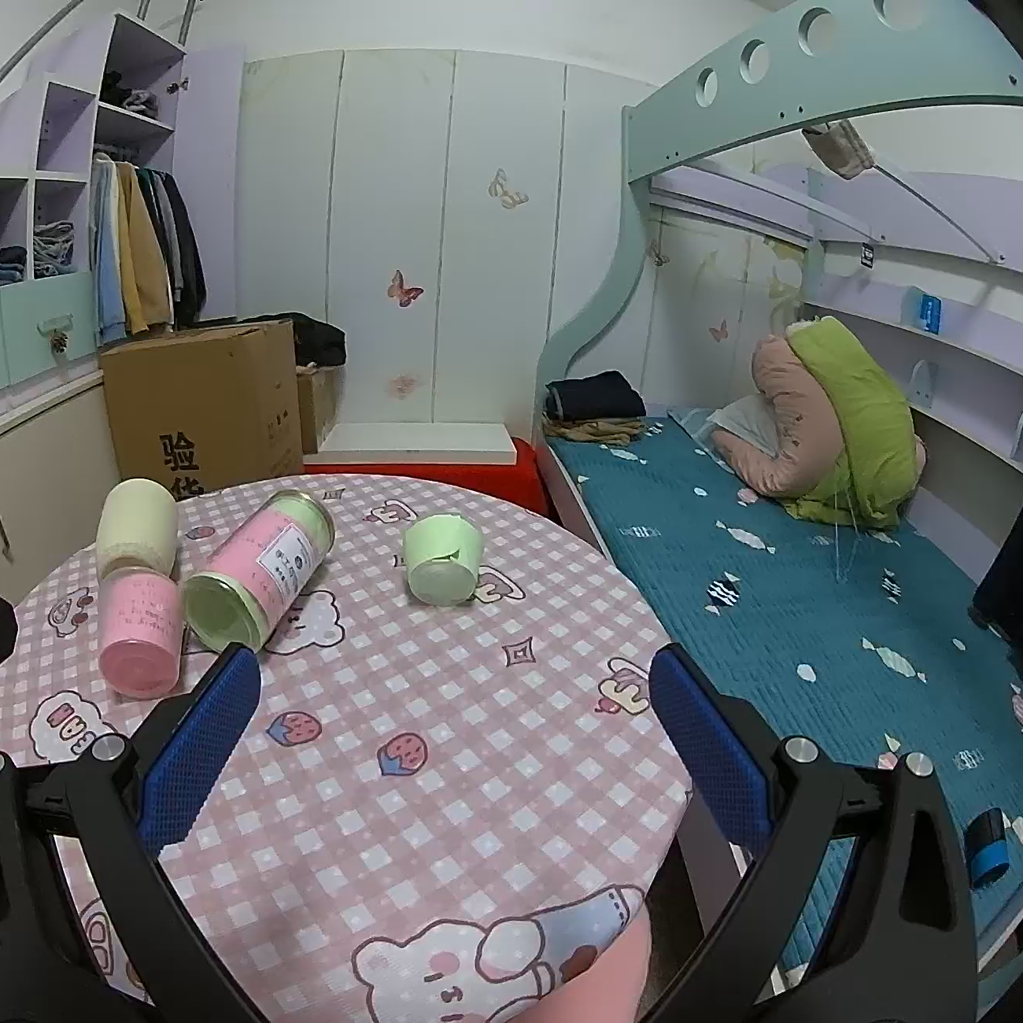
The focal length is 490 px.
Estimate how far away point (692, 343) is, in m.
1.631
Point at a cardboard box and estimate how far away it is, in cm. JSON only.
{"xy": [317, 389], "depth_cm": 143.9}
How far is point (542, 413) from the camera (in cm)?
165.6
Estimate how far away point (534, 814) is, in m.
0.211
